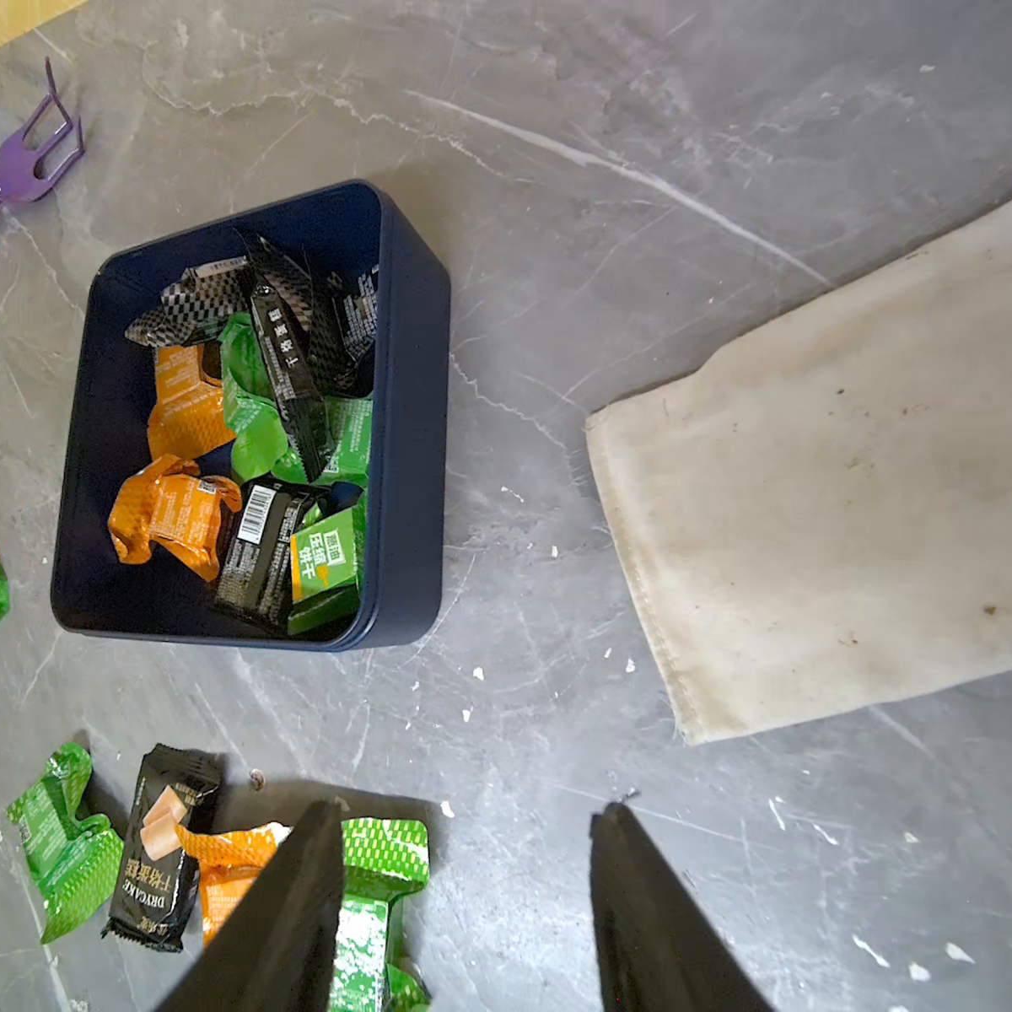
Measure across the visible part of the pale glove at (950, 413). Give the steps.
Physical size ≈ 13.7 cm
Opposite edges: (915, 250), (1006, 670)
Apparent size = sqrt((1006 - 915)^2 + (670 - 250)^2) = 430 px
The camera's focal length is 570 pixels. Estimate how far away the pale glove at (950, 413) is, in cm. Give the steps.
Depth = focal length * physical size / apparent size = 570 * 13.7 / 430 = 18.2 cm
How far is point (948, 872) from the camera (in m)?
0.181
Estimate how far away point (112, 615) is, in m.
0.303
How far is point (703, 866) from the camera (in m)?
0.207
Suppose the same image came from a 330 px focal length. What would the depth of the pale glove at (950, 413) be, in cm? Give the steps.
Depth = focal length * physical size / apparent size = 330 * 13.7 / 430 = 10.5 cm
